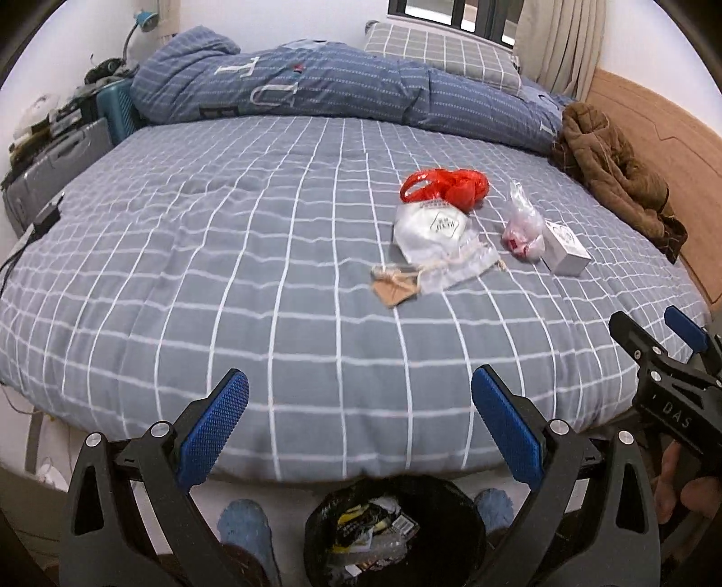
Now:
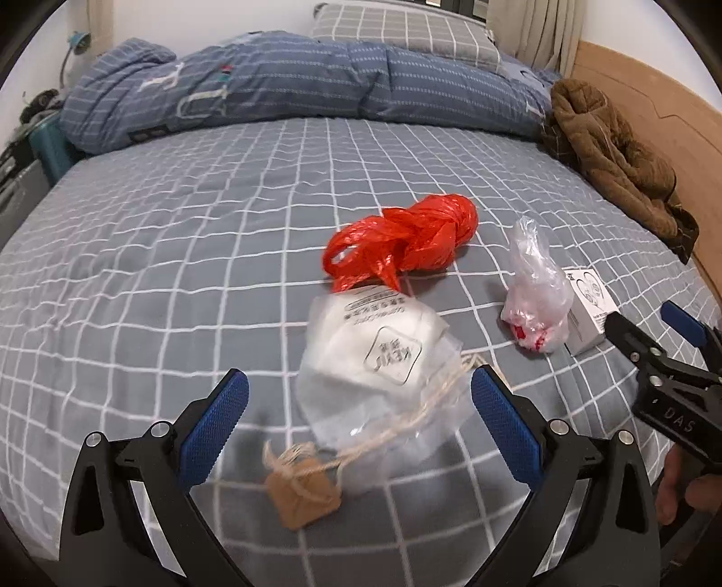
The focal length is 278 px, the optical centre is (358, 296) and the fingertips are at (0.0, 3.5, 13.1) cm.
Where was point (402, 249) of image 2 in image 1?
[445, 189]
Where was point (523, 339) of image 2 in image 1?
[516, 248]
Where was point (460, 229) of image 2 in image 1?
[478, 187]
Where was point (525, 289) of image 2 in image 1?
[515, 218]
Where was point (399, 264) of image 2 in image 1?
[443, 197]
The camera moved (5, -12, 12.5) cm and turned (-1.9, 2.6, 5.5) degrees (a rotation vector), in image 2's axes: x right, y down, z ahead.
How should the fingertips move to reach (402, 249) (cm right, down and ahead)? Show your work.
In image 1: (445, 189)
Lens distortion: too large to triangulate
Depth ~ 19.2 cm
Right of the camera ~ 3.1 cm
Down from the camera ~ -3.4 cm
Offset = (right, down, depth) - fingertips = (3.1, -3.4, 19.2) - (0.0, 3.5, 13.1) = (3.1, -6.9, 6.1) cm
Between the fingers? no
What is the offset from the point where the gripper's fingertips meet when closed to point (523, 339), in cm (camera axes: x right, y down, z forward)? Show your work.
In image 1: (516, 248)
Lens distortion: too large to triangulate
Depth ~ 18.2 cm
Right of the camera ~ 12.5 cm
Down from the camera ~ 3.2 cm
Offset = (right, down, depth) - fingertips = (12.5, 3.2, 18.2) - (0.0, 3.5, 13.1) = (12.5, -0.3, 5.1) cm
Between the fingers? no
